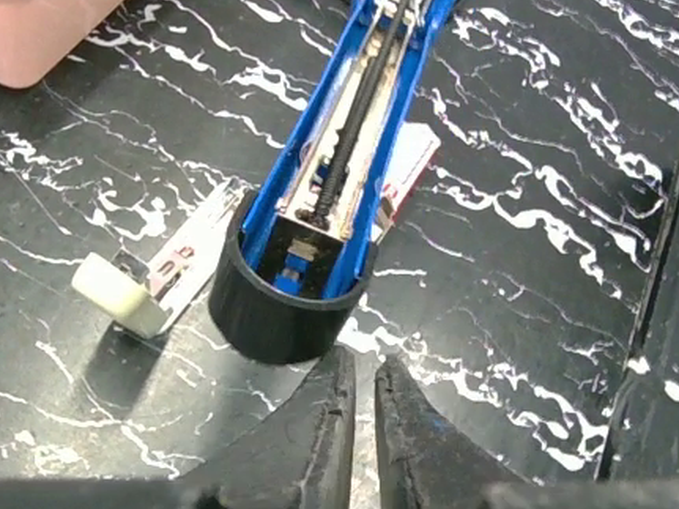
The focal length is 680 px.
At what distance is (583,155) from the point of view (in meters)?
0.53

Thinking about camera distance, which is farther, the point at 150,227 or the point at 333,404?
the point at 150,227

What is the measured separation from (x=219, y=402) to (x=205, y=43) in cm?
23.9

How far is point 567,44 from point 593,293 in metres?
0.23

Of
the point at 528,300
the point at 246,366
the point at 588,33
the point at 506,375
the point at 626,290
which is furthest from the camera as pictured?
the point at 588,33

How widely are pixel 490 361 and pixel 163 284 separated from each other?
21.1cm

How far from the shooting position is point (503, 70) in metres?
0.54

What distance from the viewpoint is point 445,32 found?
0.53m

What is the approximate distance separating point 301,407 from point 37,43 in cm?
33.7

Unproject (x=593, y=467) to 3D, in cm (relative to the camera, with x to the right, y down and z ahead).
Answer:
(16.3, 13.6, 42.3)

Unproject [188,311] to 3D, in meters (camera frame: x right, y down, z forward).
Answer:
(-0.084, 0.032, 0.386)

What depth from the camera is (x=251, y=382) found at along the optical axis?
1.250ft

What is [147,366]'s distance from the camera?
1.206ft

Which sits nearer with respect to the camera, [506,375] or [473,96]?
[506,375]

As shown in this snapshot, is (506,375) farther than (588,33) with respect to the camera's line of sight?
No

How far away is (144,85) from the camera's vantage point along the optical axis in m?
0.43

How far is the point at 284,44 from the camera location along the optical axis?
0.48m

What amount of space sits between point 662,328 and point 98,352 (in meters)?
0.39

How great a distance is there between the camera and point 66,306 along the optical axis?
367 mm

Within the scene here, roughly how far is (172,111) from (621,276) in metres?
0.34

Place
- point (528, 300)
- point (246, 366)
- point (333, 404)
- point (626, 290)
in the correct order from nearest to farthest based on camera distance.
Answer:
point (333, 404) < point (246, 366) < point (528, 300) < point (626, 290)

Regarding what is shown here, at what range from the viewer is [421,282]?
43.9cm

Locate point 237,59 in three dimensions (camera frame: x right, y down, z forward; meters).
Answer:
(-0.068, -0.130, 0.464)
